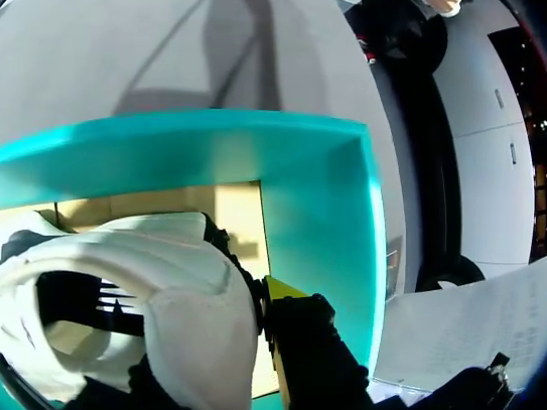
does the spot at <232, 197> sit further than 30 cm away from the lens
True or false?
False
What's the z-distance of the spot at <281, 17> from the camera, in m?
0.252
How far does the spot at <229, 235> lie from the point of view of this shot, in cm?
20.0
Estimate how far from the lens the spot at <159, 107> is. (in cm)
17.8
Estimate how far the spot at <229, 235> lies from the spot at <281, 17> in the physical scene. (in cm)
34.9
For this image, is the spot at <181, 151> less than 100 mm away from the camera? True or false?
True
